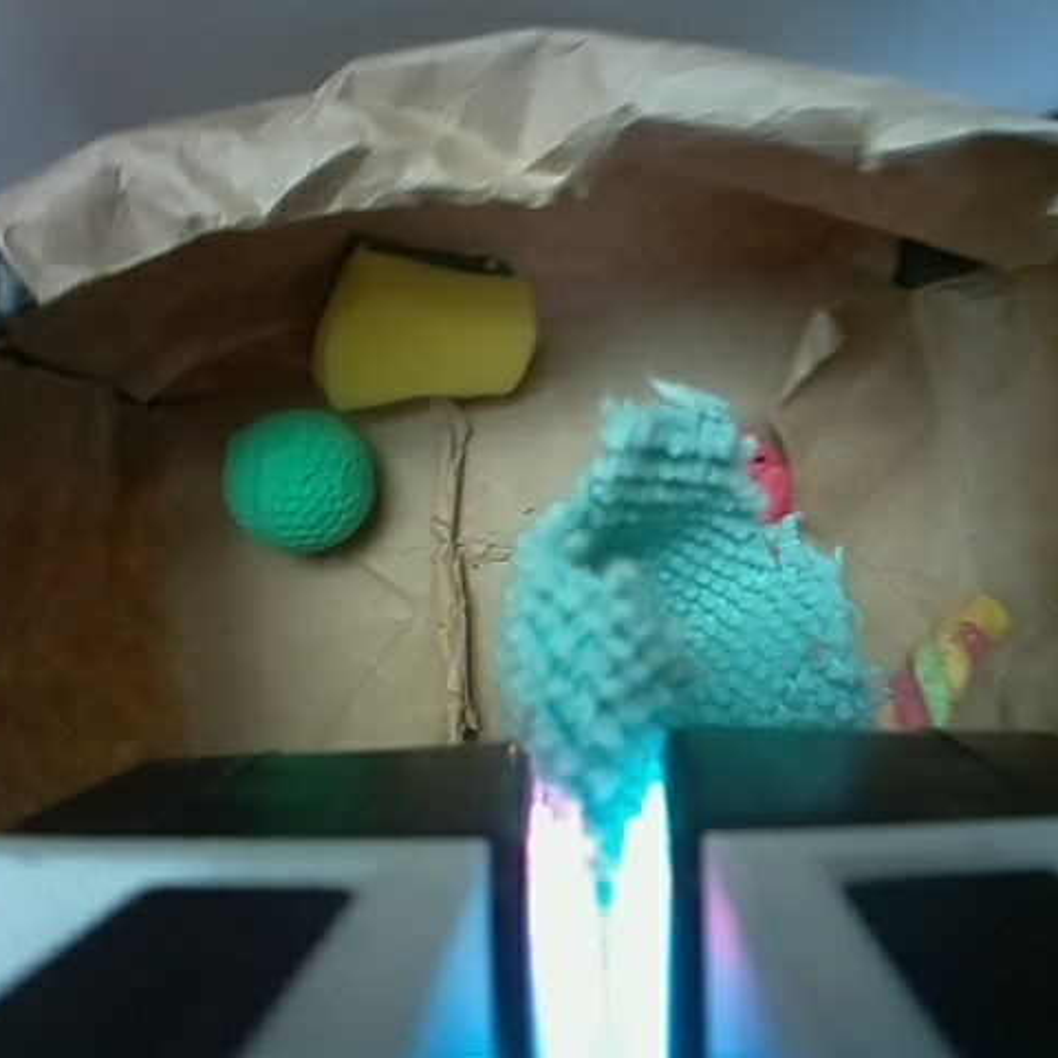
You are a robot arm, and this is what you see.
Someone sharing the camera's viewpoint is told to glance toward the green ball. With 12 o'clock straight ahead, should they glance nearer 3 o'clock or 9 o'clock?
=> 9 o'clock
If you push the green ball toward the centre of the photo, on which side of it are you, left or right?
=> Left
